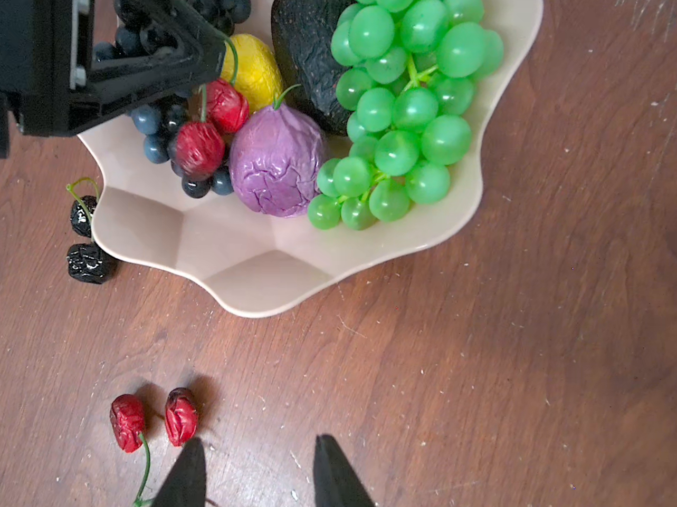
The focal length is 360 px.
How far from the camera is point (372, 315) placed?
0.226 metres

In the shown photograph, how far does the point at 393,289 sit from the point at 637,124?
0.155 meters

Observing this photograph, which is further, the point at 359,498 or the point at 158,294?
the point at 158,294

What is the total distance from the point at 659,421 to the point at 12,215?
0.450 meters

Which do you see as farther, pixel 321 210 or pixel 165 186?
pixel 165 186

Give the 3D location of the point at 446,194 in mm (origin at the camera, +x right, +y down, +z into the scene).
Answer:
(45, -25, 172)

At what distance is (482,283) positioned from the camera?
0.226 m

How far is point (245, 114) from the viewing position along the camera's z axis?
19.9cm

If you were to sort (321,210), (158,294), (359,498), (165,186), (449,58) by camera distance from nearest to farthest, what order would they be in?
1. (359,498)
2. (449,58)
3. (321,210)
4. (165,186)
5. (158,294)

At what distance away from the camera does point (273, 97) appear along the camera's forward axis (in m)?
0.211

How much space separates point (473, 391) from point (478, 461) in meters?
0.034

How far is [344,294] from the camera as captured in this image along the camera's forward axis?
22.8 cm

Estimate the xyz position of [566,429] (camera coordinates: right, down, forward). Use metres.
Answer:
(0.113, 0.085, 0.213)

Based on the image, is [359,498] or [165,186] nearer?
[359,498]

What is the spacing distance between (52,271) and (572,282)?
0.353 meters

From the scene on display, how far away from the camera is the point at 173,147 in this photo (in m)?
0.188

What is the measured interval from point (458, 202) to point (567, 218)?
9.6 centimetres

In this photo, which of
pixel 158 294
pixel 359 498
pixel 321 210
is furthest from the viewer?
pixel 158 294

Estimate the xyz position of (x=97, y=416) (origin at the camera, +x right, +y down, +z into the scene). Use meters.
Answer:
(-0.173, 0.110, 0.225)

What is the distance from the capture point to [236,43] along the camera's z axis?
0.199m

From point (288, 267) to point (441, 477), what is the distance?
5.40 inches

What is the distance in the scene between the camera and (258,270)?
18.9cm

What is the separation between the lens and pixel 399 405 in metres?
0.217
